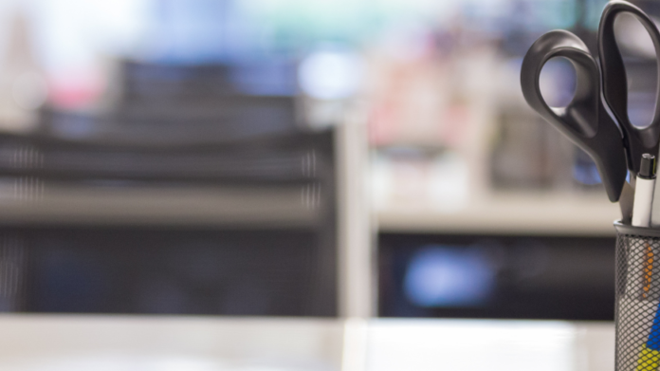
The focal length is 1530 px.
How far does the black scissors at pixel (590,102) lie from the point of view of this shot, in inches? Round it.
31 in from the camera.
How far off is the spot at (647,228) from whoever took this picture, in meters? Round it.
The spot at (647,228) sits about 0.77 m away.
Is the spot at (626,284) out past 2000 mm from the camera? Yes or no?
no
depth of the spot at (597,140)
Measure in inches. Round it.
I'd estimate 31 in.
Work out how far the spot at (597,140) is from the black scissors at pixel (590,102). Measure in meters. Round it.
It comes to 0.02 m.
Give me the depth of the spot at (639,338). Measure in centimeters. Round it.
That's 78 cm.
